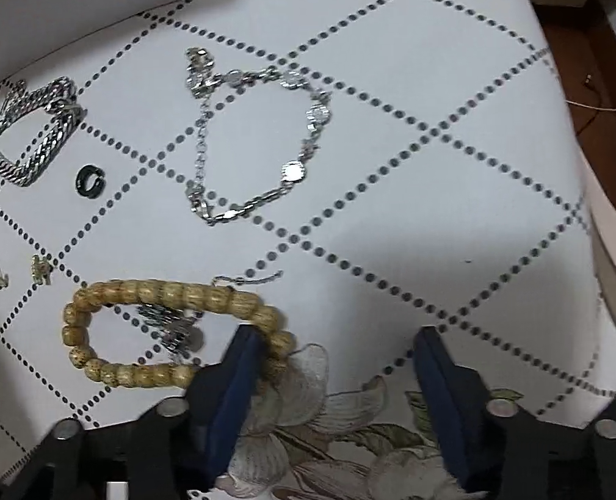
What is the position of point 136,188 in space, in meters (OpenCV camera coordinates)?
(-0.066, -0.023, 0.133)

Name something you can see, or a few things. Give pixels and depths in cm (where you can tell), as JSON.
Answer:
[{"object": "cloth-covered table", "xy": [400, 189], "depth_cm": 12.5}, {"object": "heavy silver link bracelet", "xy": [33, 138]}, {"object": "wooden bead bracelet", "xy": [168, 330]}, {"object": "thin silver chain bracelet", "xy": [256, 141]}]

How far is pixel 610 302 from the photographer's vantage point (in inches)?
5.43

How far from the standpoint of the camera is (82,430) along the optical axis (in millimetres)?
68

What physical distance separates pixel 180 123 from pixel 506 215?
12.6 cm

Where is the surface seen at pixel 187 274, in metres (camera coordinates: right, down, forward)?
(-0.044, 0.009, 0.131)

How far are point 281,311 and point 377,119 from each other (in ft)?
0.245

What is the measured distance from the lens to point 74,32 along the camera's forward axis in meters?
0.133

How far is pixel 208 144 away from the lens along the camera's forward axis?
0.430ft

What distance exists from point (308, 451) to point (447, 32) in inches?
6.71

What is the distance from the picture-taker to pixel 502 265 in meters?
0.121

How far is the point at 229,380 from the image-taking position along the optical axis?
0.090 m

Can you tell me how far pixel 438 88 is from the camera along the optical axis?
0.405 feet

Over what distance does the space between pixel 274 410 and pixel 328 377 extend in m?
0.024

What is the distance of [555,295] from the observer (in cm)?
11.9
